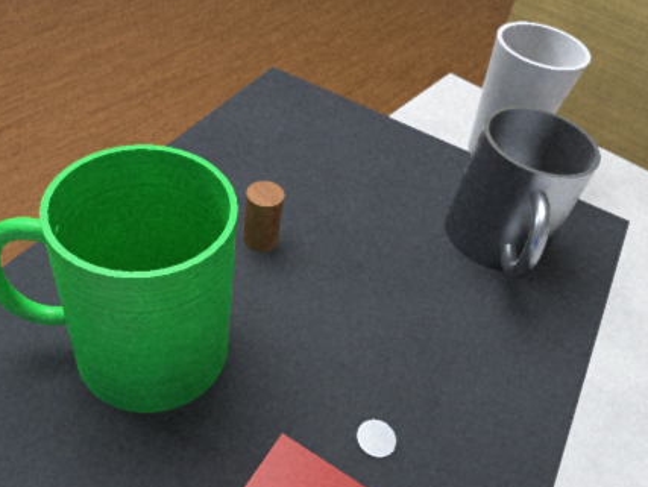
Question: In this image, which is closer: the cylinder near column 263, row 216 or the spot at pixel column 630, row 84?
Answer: cylinder near column 263, row 216

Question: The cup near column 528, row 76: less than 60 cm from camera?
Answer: yes

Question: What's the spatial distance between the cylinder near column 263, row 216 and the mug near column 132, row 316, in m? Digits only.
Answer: 0.139

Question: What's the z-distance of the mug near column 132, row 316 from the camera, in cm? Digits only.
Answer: 24.7

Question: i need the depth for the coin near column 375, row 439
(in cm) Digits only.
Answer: 31.6

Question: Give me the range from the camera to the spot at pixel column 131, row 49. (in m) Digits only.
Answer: 1.974

